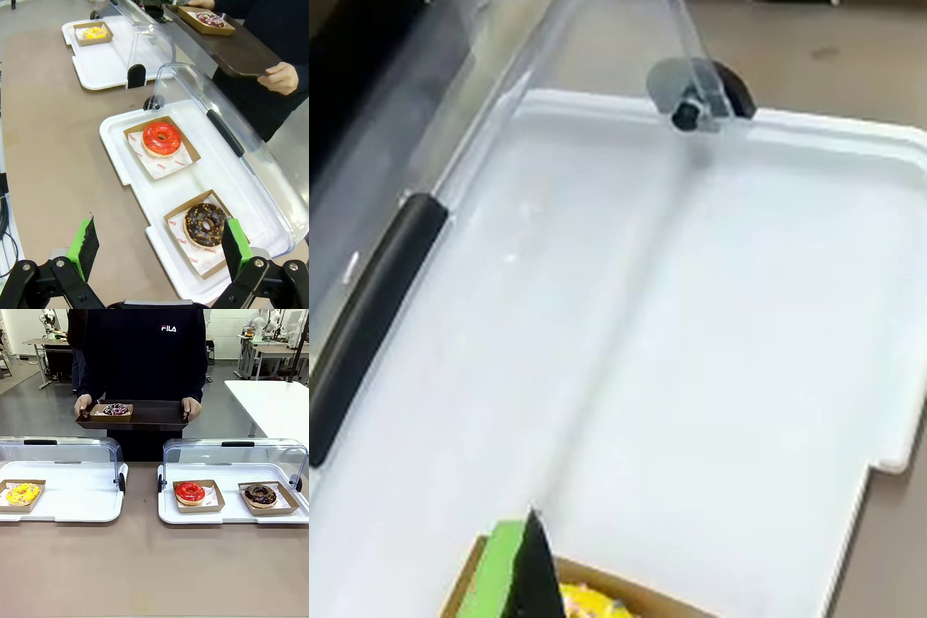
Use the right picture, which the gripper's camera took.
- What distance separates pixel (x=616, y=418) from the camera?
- I'd say 18.0 in.
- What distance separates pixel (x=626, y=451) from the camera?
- I'd say 17.6 in.
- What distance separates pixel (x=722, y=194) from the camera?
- I'd say 19.7 in.
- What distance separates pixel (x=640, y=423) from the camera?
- I'd say 17.8 in.
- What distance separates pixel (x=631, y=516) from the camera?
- I'd say 17.0 in.
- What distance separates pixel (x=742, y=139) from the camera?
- I'd say 19.5 in.
